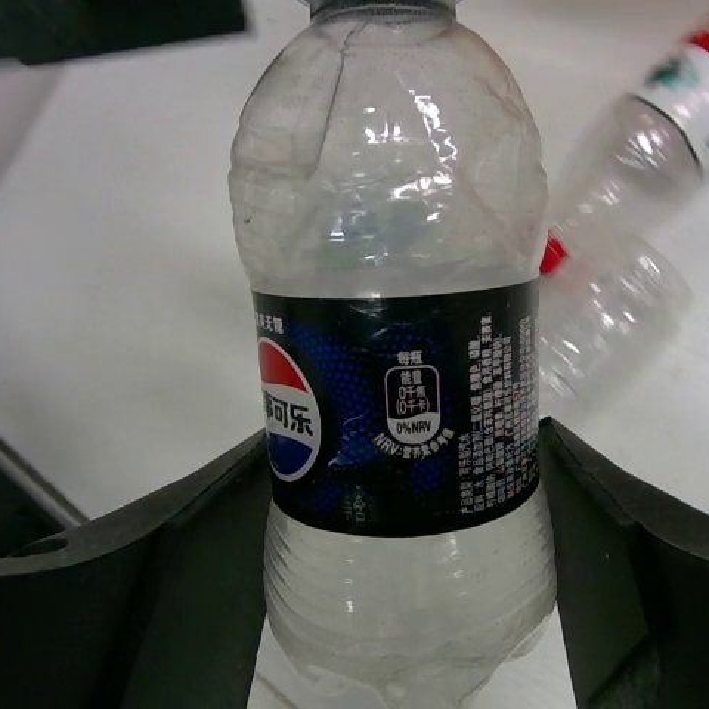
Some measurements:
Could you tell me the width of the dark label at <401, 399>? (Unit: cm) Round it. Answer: Roughly 5 cm
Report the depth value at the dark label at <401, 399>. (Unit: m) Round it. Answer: Roughly 0.09 m
